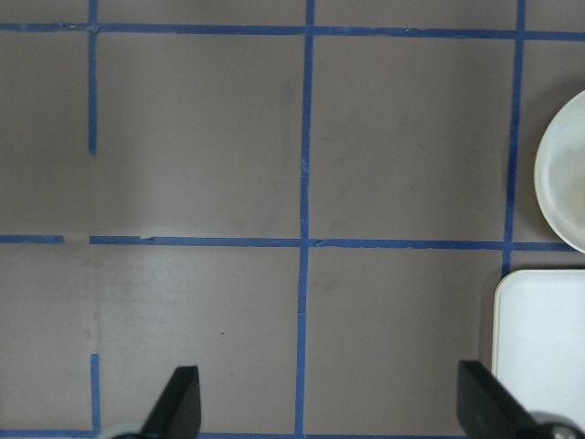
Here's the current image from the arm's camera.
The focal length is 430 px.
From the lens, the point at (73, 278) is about 501 mm away.
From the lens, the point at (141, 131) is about 487 mm away.
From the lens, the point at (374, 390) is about 514 mm away.
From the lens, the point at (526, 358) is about 507 mm away.
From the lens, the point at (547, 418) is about 513 mm away.
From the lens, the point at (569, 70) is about 480 mm away.
